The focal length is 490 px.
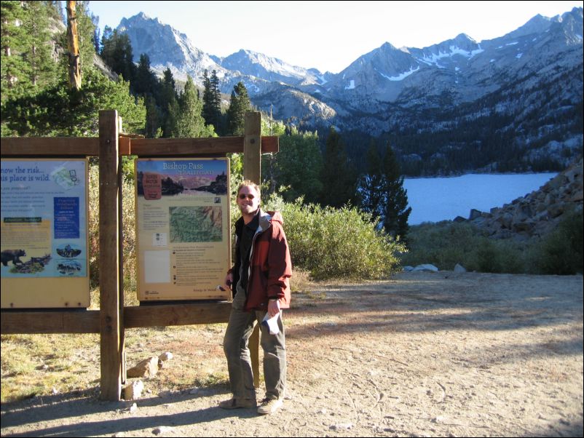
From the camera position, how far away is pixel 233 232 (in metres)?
11.4

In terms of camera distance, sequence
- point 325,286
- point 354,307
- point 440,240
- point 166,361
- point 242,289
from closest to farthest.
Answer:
point 242,289, point 166,361, point 354,307, point 325,286, point 440,240

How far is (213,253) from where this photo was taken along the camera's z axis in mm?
4676

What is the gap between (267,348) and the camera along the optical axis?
4.19m

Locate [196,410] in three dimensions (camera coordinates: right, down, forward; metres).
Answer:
(-0.83, 1.68, 4.30)

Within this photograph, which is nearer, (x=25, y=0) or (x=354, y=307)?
(x=354, y=307)

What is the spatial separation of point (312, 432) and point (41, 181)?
10.2 feet

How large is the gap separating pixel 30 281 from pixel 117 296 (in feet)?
2.46

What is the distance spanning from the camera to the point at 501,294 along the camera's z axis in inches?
373

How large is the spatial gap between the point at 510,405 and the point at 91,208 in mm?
8566

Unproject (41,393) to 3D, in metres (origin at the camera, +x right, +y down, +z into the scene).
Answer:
(-2.40, 1.67, 4.71)

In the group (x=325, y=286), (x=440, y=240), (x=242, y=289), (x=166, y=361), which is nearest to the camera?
(x=242, y=289)

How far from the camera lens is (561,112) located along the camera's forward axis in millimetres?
4387

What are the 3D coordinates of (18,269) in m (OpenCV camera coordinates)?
(-2.38, 0.44, 4.28)

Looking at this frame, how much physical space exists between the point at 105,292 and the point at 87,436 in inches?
47.2

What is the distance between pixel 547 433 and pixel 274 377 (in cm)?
210

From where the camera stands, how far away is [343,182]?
4081cm

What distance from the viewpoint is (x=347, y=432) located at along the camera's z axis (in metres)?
3.85

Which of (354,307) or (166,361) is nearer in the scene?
(166,361)

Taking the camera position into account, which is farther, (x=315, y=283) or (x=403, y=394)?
(x=315, y=283)

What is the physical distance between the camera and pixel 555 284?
6.16m

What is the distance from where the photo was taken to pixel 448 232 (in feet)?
123

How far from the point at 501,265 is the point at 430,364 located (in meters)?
11.2
